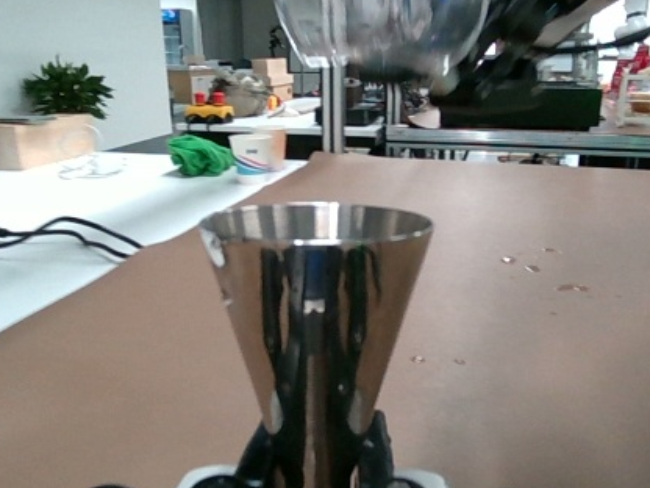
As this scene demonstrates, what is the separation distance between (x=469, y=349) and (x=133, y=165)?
1033 millimetres

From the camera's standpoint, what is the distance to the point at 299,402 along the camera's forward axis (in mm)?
114

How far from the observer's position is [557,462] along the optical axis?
33.8 centimetres

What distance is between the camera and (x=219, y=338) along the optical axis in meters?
0.50

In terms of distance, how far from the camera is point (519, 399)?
0.40 meters

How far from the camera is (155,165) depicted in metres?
1.32

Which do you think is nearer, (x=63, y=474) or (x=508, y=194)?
(x=63, y=474)

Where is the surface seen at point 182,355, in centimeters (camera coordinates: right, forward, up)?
(-10.9, 47.2, -8.6)

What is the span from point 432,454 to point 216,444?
4.99 inches

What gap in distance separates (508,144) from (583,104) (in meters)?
0.26

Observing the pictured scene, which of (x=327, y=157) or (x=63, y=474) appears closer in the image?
(x=63, y=474)

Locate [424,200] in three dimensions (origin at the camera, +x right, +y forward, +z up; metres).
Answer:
(0.157, 0.946, 0.068)

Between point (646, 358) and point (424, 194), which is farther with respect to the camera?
point (424, 194)

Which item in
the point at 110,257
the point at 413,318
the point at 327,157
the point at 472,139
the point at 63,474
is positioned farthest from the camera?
the point at 472,139

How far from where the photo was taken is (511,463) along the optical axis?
1.109 ft

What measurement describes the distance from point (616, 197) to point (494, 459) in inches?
29.39

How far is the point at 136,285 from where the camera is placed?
24.19 inches

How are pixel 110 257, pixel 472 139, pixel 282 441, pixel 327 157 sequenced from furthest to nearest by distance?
pixel 472 139
pixel 327 157
pixel 110 257
pixel 282 441

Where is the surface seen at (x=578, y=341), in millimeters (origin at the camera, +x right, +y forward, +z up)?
(205, 477, -79)

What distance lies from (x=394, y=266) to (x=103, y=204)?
3.109ft

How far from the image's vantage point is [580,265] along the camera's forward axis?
0.65 meters

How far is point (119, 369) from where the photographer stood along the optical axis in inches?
17.84

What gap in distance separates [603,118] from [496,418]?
2001mm
